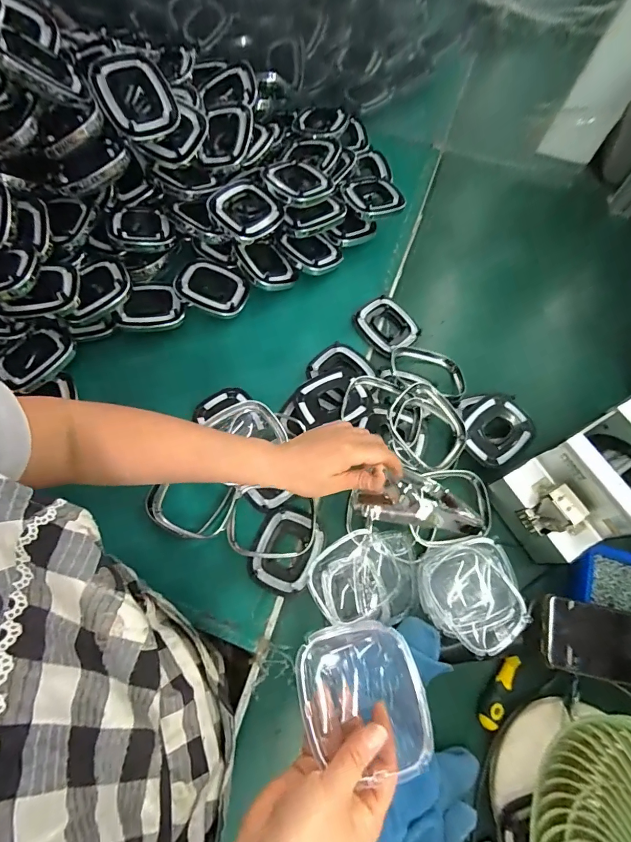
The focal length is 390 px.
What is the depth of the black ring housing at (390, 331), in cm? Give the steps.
Edges: (370, 301), (409, 346)
Real size ≈ 10.1 cm
Apparent size = √((409 - 370)² + (346 - 301)²) = 60 px
Distance from the camera = focal length · real size / apparent size = 390 · 10.1 / 60 = 65.7 cm
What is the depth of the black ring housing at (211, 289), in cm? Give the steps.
Edges: (179, 274), (245, 304)
Real size ≈ 12.2 cm
Apparent size = √((245 - 179)² + (304 - 274)²) = 72 px
Distance from the camera = focal length · real size / apparent size = 390 · 12.2 / 72 = 66.1 cm
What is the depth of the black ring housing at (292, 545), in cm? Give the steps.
Edges: (314, 514), (277, 594)
Real size ≈ 11.9 cm
Apparent size = √((314 - 277)² + (594 - 514)²) = 88 px
Distance from the camera = focal length · real size / apparent size = 390 · 11.9 / 88 = 52.7 cm
